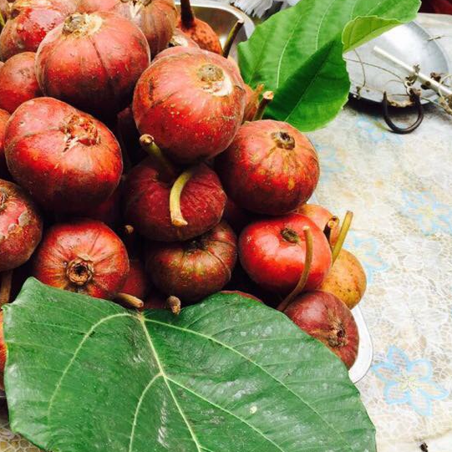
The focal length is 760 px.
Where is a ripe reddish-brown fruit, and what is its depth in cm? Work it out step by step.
Position in the image: (62, 155)
Opposite edges: (12, 114), (109, 195)
Size in pixels = sqrt((109 - 12)**2 + (195 - 114)**2) = 126 px
True size ~ 6.2 cm
Distance from the camera = focal length * true size / size in pixels = 760 * 6.2 / 126 = 37.4 cm
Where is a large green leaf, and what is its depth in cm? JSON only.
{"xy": [326, 39], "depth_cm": 52.3}
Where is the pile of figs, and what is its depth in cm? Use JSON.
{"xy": [105, 172], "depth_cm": 37.6}
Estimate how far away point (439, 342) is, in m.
0.556
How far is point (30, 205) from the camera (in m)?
0.382
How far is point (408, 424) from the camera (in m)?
0.502
